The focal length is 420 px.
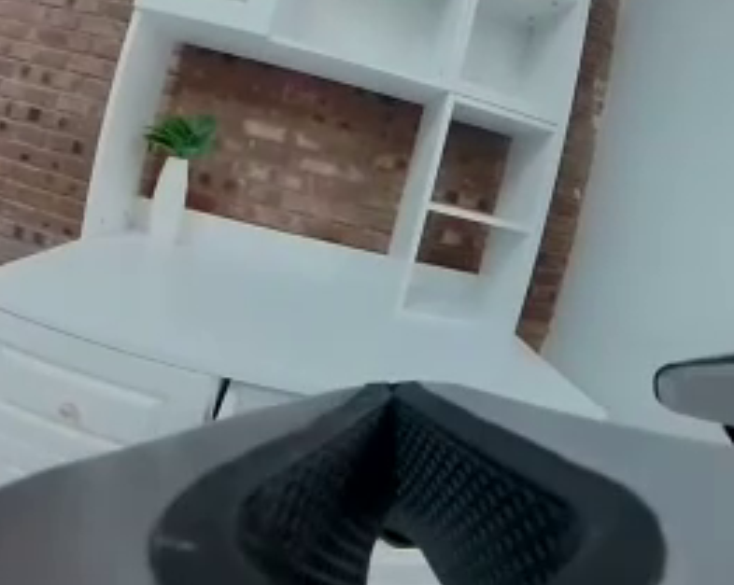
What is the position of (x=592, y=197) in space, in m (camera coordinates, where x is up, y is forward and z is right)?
(0.280, 1.239, 0.728)

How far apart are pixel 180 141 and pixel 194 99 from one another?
245mm

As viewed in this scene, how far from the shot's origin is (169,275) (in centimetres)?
81.7

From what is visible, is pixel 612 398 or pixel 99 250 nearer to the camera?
pixel 99 250

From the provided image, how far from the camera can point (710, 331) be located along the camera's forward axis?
2.727 ft

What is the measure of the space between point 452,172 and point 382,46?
42.0 centimetres

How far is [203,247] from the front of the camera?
1052 millimetres

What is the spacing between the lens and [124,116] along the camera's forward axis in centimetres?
82.1

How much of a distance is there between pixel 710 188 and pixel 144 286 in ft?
4.12

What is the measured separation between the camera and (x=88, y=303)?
601 millimetres

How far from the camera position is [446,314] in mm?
997

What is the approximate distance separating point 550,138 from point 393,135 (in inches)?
17.46

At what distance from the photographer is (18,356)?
54.0 centimetres

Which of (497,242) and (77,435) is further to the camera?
(497,242)

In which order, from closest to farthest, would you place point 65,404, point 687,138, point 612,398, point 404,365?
1. point 65,404
2. point 404,365
3. point 687,138
4. point 612,398

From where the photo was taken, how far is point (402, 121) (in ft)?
3.70

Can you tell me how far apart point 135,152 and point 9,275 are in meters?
0.50

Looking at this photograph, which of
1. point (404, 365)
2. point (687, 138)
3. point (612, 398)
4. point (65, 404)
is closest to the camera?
point (65, 404)

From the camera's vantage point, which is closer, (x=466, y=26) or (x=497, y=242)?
(x=466, y=26)

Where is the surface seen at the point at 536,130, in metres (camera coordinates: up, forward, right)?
(0.374, 0.911, 0.408)

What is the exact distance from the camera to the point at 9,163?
3.394 ft

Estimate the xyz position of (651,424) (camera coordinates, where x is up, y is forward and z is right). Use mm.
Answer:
(-363, 966, 698)

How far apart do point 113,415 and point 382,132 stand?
3.074 feet
